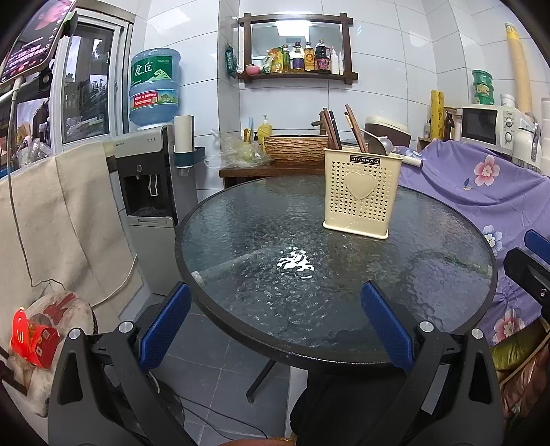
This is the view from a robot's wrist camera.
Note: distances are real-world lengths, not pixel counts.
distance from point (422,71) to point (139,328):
185.8 cm.
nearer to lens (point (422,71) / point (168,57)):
Point (168,57).
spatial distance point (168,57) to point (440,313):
120.6 cm.
